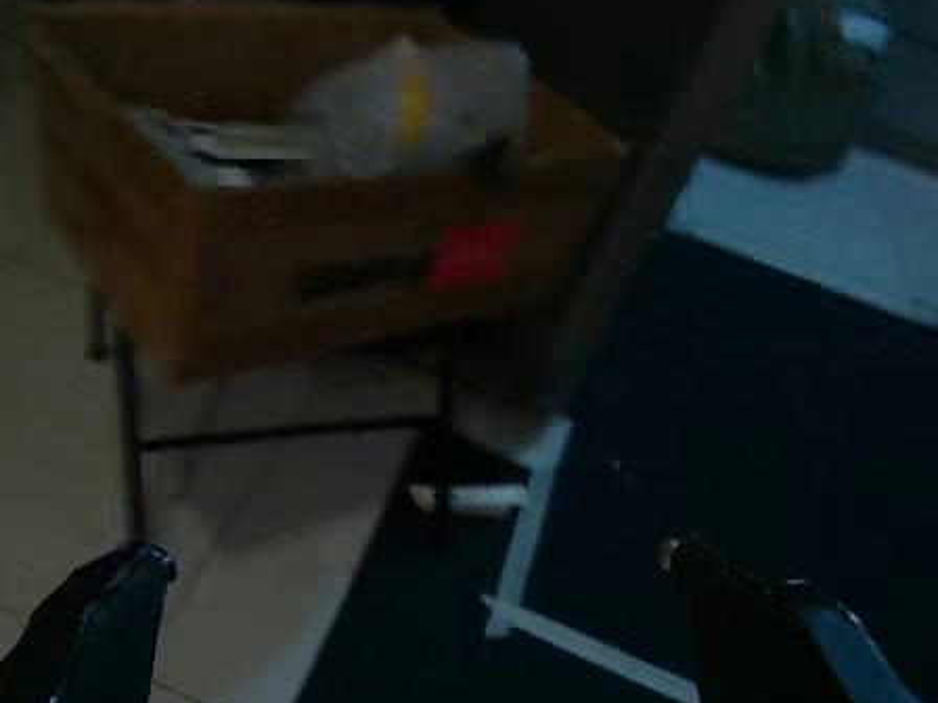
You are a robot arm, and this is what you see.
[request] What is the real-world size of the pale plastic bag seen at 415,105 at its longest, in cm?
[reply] I make the pale plastic bag seen at 415,105 about 19.8 centimeters.
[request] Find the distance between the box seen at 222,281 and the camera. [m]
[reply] Looks like 0.644 meters.
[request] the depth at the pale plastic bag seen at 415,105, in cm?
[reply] I'd say 66.9 centimeters.
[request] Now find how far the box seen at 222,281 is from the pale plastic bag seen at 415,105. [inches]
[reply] Somewhere around 8.1 inches.
